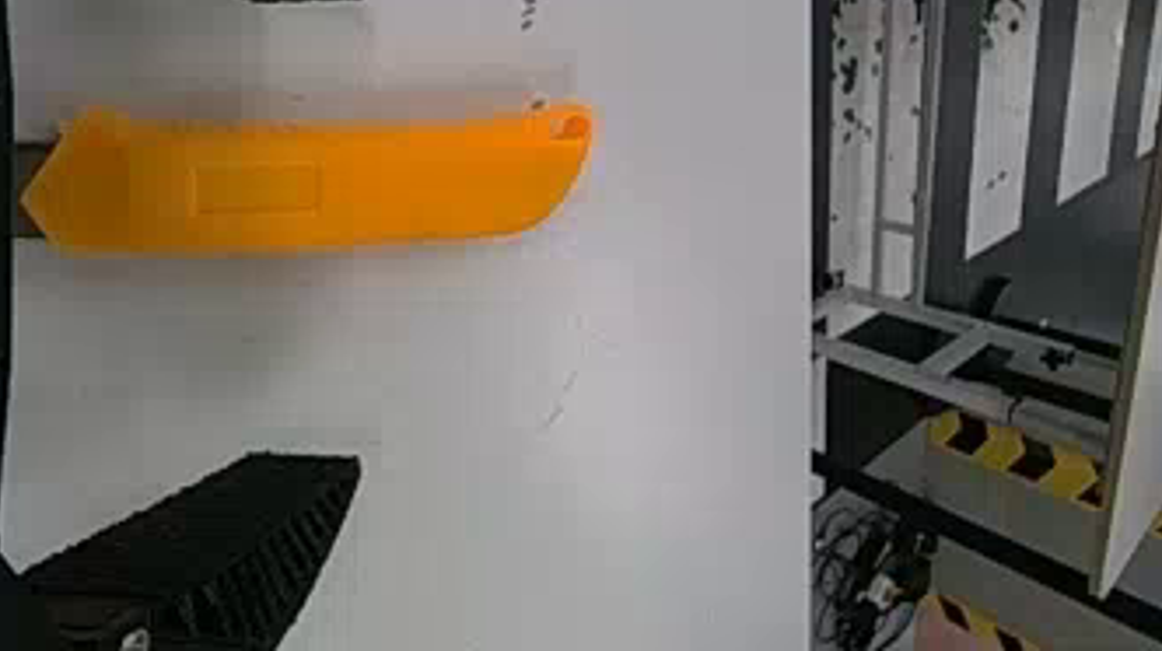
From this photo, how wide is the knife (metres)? Around 0.028 m, I'd say.
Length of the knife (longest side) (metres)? Best guess, 0.122 m.
